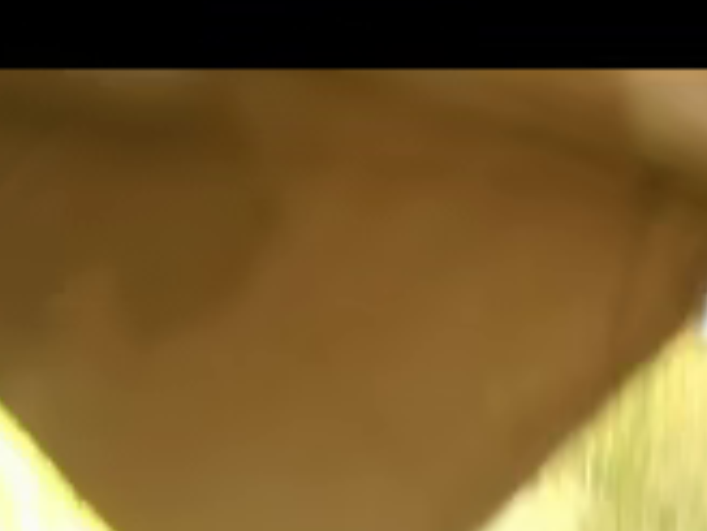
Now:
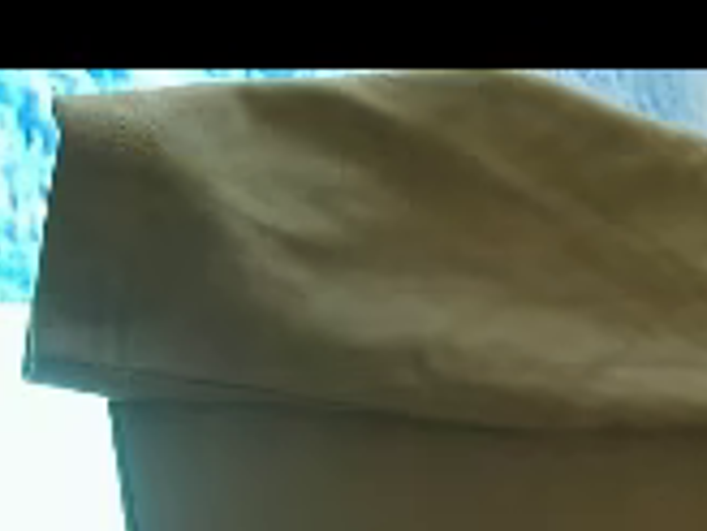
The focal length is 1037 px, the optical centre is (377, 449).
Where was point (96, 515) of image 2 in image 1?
out of view
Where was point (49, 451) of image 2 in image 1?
out of view
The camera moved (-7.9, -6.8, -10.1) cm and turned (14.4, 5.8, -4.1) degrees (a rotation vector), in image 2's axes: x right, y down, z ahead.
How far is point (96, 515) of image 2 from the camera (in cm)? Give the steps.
Same point in image 1: out of view, so can't triangulate
Depth ~ 25.9 cm
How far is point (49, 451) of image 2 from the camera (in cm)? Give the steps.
Same point in image 1: out of view, so can't triangulate
Depth ~ 25.2 cm
